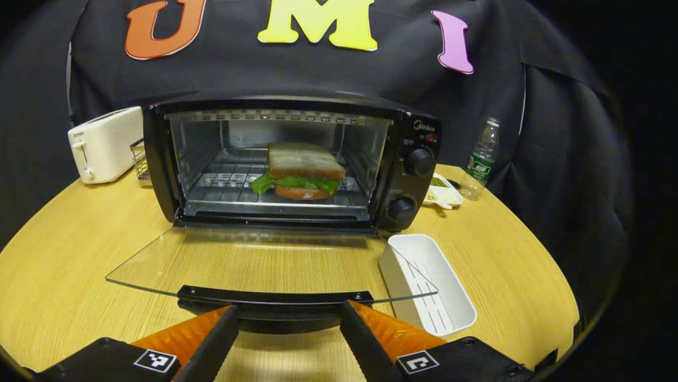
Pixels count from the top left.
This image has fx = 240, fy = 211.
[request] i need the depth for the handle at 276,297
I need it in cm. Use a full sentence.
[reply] The range from the camera to the handle at 276,297 is 13.8 cm.
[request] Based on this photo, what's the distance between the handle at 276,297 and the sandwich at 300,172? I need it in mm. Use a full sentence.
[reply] The estimated distance from the sandwich at 300,172 to the handle at 276,297 is 184 mm.
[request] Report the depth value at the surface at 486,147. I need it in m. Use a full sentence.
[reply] The depth of the surface at 486,147 is 0.422 m.
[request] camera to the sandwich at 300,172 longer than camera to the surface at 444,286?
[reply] yes
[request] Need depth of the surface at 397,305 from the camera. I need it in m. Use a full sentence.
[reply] Measured from the camera, the surface at 397,305 is 0.206 m away.
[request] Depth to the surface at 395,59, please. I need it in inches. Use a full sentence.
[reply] The estimated depth of the surface at 395,59 from the camera is 22.6 in.
